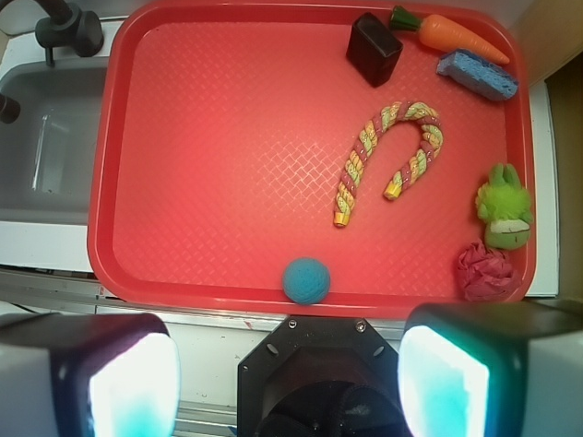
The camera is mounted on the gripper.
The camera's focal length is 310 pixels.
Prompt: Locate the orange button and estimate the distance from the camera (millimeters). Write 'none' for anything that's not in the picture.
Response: none

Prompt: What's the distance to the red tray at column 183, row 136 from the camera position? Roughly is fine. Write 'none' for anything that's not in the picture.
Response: 293 mm

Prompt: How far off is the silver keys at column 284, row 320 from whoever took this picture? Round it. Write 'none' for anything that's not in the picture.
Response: none

